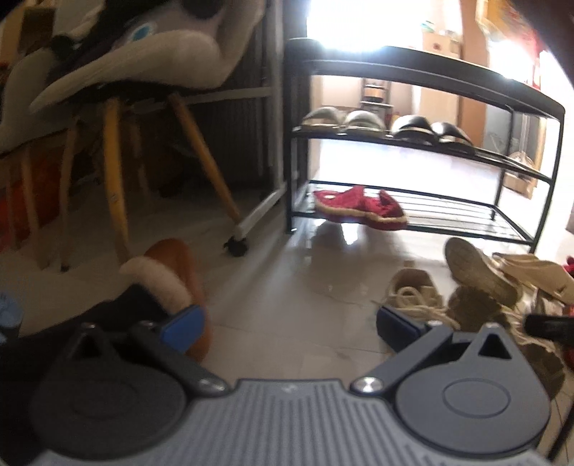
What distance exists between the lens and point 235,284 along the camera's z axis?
0.502m

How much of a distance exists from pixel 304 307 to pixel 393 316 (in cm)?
34.5

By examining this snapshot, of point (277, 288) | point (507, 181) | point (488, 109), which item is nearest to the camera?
point (277, 288)

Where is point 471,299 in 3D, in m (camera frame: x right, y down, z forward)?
(0.292, 0.089, 0.346)

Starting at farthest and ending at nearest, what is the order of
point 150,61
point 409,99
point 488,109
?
1. point 409,99
2. point 488,109
3. point 150,61

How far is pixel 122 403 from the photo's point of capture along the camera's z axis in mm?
46

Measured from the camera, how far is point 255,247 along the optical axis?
2.043 ft

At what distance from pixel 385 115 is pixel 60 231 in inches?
125.22

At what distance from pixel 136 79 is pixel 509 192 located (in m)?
1.805

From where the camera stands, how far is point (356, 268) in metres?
0.546

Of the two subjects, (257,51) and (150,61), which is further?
(257,51)

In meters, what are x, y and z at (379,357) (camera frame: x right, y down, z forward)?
(0.133, 0.167, 0.352)

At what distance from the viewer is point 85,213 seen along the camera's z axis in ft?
2.773

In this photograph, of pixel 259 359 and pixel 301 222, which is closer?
pixel 259 359

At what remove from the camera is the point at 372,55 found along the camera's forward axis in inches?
17.11

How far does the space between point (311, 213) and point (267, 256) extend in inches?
5.99

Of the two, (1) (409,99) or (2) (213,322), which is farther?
(1) (409,99)

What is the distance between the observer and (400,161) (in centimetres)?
155.1

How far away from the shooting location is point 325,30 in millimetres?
2314

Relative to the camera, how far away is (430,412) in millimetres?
46

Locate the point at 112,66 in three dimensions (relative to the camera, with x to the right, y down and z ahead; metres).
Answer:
(-0.235, -0.236, 0.232)

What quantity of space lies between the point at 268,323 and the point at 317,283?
0.136 m

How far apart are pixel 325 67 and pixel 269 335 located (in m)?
0.696
